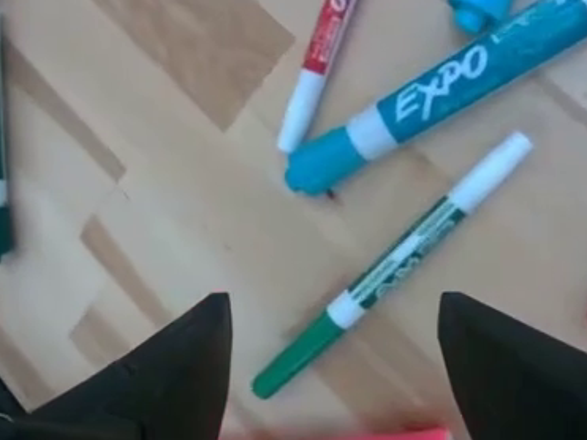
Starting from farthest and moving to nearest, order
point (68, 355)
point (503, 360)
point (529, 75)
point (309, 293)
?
1. point (68, 355)
2. point (309, 293)
3. point (529, 75)
4. point (503, 360)

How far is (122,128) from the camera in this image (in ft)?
0.74

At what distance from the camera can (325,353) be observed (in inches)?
7.90

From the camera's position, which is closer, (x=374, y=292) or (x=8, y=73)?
(x=374, y=292)

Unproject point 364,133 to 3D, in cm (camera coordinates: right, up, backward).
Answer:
(2.4, 2.9, -17.1)

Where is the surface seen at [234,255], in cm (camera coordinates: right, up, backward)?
(-2.4, -1.5, -21.1)

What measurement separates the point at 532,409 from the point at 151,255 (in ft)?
0.60

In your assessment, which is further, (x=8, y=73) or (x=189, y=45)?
(x=8, y=73)

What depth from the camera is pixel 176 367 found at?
0.235 ft

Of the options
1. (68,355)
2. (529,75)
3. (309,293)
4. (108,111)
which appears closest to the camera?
(529,75)

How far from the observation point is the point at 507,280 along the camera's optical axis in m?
0.17

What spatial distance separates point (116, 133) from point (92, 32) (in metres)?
0.05

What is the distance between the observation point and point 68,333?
24.8cm

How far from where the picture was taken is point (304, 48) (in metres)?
0.19

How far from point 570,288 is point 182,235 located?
148 mm

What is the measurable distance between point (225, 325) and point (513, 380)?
0.160ft

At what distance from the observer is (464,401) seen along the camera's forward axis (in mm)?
94

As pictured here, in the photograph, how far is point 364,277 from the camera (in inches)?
7.22

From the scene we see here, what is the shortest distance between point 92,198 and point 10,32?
3.60 inches

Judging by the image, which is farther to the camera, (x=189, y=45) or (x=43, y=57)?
(x=43, y=57)

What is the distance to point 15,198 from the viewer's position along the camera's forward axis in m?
0.25

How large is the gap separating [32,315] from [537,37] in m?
0.25

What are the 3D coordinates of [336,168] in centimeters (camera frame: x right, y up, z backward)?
(1.5, 1.8, -17.7)
